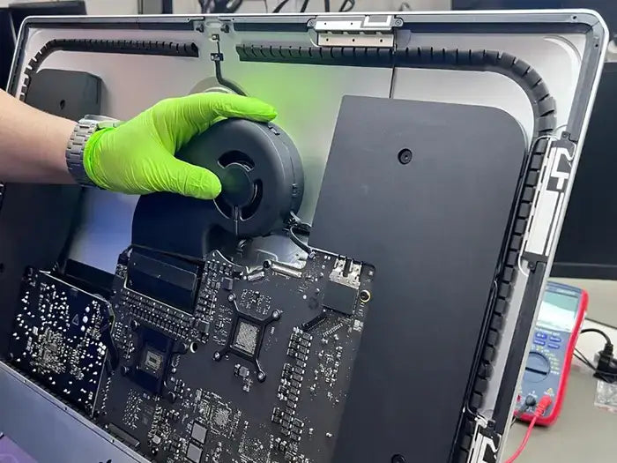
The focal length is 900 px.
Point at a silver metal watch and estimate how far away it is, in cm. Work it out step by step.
Pixel: (80, 144)
Edge pixels: (72, 176), (94, 115)
Apparent size = √((94 - 72)² + (176 - 115)²) = 65 px
Real size ≈ 6.9 cm
Depth = focal length × real size / apparent size = 900 × 6.9 / 65 = 95.5 cm
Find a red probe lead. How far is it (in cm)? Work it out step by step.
Pixel: (531, 424)
Edge pixels: (511, 462), (548, 396)
Apparent size = √((548 - 511)² + (462 - 396)²) = 76 px
Real size ≈ 8.1 cm
Depth = focal length × real size / apparent size = 900 × 8.1 / 76 = 95.9 cm
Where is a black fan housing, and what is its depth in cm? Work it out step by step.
Pixel: (241, 198)
Edge pixels: (135, 244), (293, 147)
Apparent size = √((293 - 135)² + (244 - 147)²) = 185 px
Real size ≈ 18.2 cm
Depth = focal length × real size / apparent size = 900 × 18.2 / 185 = 88.5 cm
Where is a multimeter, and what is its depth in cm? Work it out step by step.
Pixel: (553, 348)
Edge pixels: (537, 422), (567, 285)
Apparent size = √((567 - 537)² + (422 - 285)²) = 140 px
Real size ≈ 15.8 cm
Depth = focal length × real size / apparent size = 900 × 15.8 / 140 = 101.6 cm
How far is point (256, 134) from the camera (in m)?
0.864
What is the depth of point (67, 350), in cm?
100.8
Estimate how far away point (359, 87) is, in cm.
86.3
